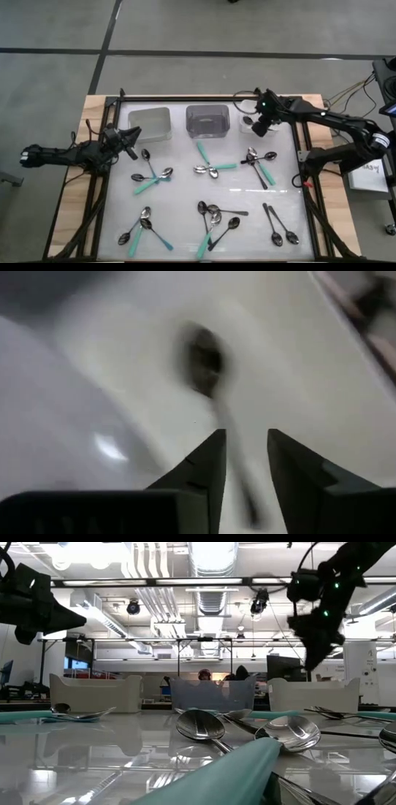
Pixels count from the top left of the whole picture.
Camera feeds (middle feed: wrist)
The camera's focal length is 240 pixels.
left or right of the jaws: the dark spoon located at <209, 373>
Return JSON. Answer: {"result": "left"}
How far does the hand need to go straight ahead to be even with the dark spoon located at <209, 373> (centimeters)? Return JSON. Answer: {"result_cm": 11.0}
